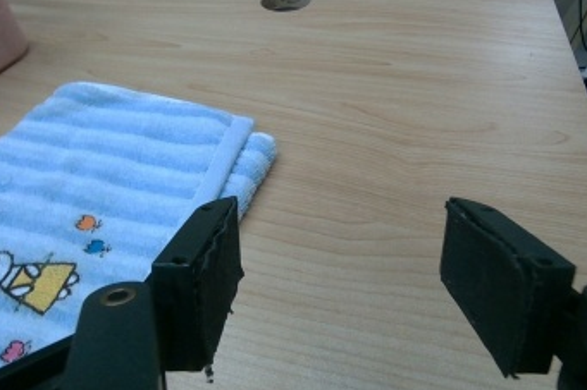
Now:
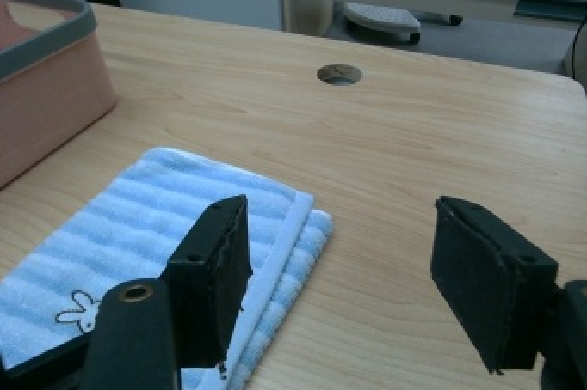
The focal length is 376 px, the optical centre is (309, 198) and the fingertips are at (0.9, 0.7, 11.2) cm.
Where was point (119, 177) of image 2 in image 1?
[25, 119]
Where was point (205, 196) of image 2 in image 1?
[127, 130]
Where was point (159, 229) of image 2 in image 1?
[70, 169]
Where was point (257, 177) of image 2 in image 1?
[187, 104]
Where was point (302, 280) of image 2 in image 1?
[241, 208]
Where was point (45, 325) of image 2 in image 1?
out of view
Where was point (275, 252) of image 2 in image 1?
[208, 180]
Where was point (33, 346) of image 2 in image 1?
out of view
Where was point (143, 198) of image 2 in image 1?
[53, 138]
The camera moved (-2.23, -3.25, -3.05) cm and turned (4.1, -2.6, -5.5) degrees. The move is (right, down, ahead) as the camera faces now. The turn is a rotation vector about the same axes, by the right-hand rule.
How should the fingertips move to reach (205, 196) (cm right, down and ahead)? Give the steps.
In image 1: (127, 130)
Lens distortion: small
Without the rotation = (127, 130) rotated by (-4.1, 2.6, 5.5) degrees = (155, 143)
Parallax in y = 143 - 196 = -53 px
Pixels from centre = 143 - 198 = -55 px
Depth = (focal length * move down - pixels from centre * move ahead) / parallax = (376 * (-3.25) - (-55) * (-3.05)) / (-53) = (-1222 - 167.75) / (-53) = -1389.75 / (-53) = 26.2 cm
Right of the camera = (x - centre x) * depth / focal length = (205 - 309) * 26.2 / 376 = -7.2 cm
Down from the camera = (y - centre y) * depth / focal length = (196 - 198) * 26.2 / 376 = -0.1 cm
From the fingertips = (right, down, depth) - fingertips = (-7.2, -0.1, 26.2) - (0.9, 0.7, 11.2) = (-8.1, -0.8, 15.0) cm
Would closing now pinch that exact spot? no
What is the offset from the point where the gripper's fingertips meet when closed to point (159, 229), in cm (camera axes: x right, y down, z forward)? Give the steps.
In image 1: (70, 169)
Lens distortion: small
Without the rotation = (70, 169) rotated by (-4.1, 2.6, 5.5) degrees = (97, 175)
Parallax in x = 97 - 159 = -62 px
Pixels from centre = 97 - 309 = -212 px
Depth = (focal length * move right - pixels from centre * move ahead) / parallax = (376 * (-2.23) - (-212) * (-3.05)) / (-62) = (-838.48 - 646.6) / (-62) = -1485.08 / (-62) = 24.0 cm
Right of the camera = (x - centre x) * depth / focal length = (159 - 309) * 24.0 / 376 = -9.6 cm
Down from the camera = (y - centre y) * depth / focal length = (229 - 198) * 24.0 / 376 = 2.0 cm
From the fingertips = (right, down, depth) - fingertips = (-9.6, 2.0, 24.0) - (0.9, 0.7, 11.2) = (-10.5, 1.3, 12.8) cm
Would closing now pinch that exact spot? no
